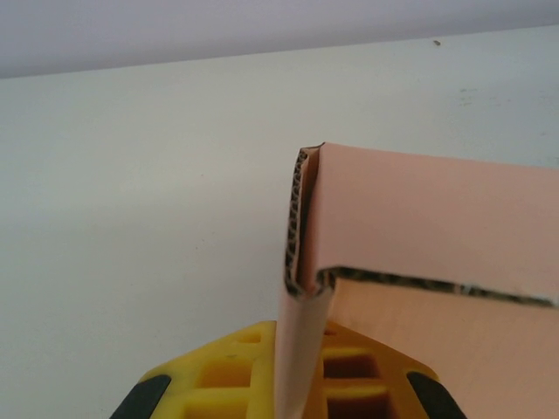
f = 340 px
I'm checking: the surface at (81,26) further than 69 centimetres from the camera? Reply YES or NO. NO
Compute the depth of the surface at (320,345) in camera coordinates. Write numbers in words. seven centimetres
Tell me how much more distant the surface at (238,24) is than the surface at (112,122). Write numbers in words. six centimetres
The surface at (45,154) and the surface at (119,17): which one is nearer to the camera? the surface at (45,154)
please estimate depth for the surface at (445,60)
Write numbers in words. forty-five centimetres
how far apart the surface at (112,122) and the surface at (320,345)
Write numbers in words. thirty-five centimetres
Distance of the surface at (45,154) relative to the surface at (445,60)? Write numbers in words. forty-eight centimetres
